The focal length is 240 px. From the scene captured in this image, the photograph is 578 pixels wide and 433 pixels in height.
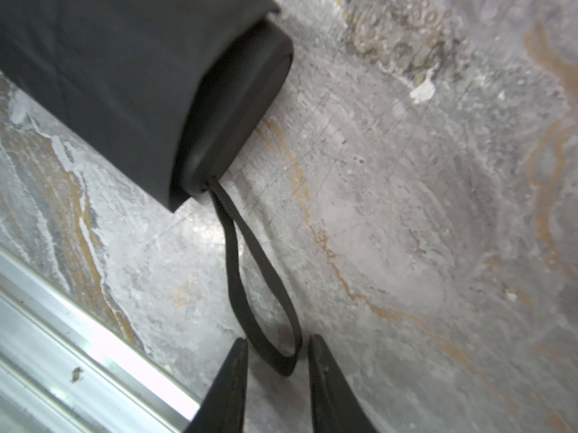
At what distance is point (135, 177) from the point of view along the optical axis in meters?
0.073

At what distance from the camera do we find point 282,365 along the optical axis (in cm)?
10.0

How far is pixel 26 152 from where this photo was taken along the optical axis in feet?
0.325

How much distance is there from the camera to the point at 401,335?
9.6 cm

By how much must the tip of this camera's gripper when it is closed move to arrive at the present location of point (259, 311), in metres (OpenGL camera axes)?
(-0.009, 0.013, -0.003)

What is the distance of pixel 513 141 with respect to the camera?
0.086 m

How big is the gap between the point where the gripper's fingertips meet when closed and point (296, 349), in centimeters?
0.6

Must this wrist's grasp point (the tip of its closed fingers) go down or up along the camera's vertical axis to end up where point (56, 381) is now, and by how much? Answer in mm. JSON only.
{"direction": "down", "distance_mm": 23}

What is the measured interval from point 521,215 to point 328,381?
0.085 metres

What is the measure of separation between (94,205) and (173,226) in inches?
1.40

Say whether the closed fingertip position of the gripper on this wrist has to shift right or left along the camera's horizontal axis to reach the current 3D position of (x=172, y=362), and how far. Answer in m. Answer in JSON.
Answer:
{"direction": "left", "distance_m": 0.048}

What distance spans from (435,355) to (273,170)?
0.299 ft

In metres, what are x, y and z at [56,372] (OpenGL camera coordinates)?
(-0.109, -0.068, -0.110)

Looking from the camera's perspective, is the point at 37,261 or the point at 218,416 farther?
the point at 37,261

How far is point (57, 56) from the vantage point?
6.0 cm

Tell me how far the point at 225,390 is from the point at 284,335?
0.115 ft

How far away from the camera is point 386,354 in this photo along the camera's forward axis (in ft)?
0.319

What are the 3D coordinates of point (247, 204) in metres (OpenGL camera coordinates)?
(-0.016, 0.005, -0.095)

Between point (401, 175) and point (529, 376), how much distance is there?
0.279 ft

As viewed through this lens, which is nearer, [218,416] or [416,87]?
[218,416]

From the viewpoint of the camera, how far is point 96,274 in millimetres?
103

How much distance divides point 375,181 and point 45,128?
136 mm

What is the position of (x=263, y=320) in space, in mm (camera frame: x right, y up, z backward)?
(-11, -40, -99)

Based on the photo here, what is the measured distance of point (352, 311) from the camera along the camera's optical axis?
9.6 centimetres
